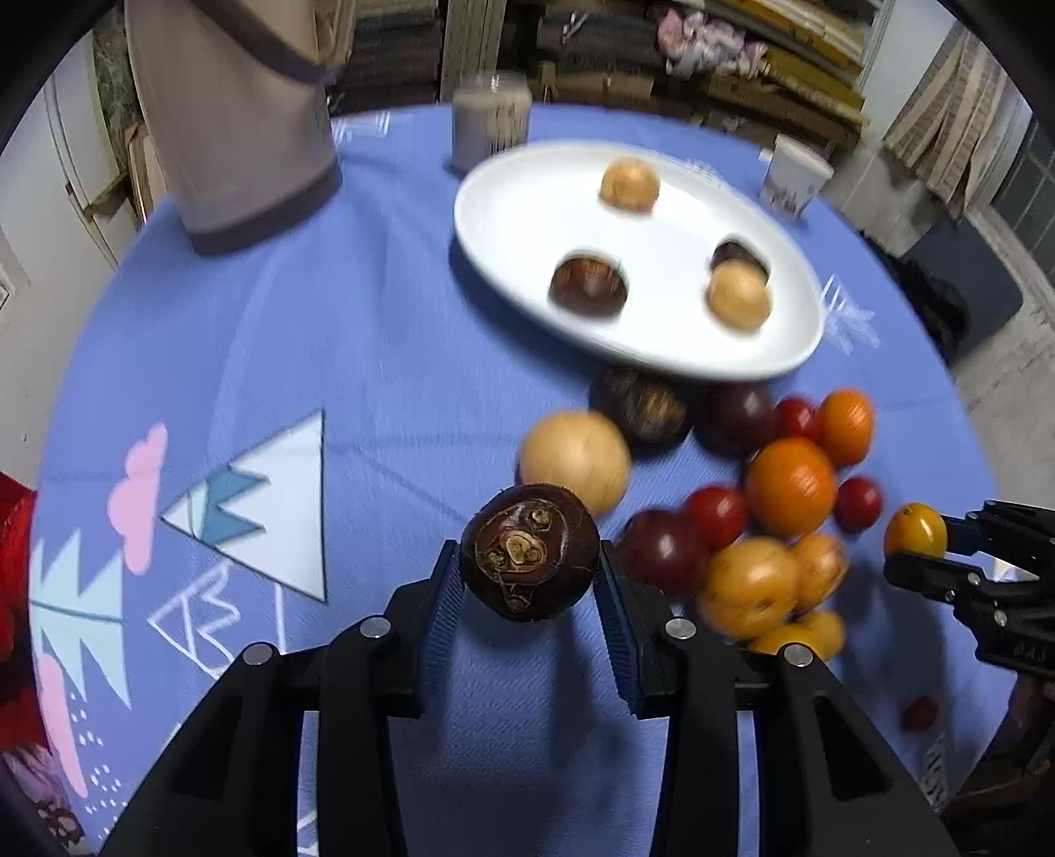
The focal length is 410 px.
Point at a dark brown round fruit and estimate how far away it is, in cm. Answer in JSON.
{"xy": [521, 581], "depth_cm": 10.5}
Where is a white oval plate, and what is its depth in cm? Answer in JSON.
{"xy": [528, 198], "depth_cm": 26.2}
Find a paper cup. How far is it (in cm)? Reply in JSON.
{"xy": [795, 175], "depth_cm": 28.7}
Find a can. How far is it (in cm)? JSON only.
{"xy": [492, 119], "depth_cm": 23.7}
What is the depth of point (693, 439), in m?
0.196
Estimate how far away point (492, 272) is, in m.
0.185
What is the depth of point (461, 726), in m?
0.131
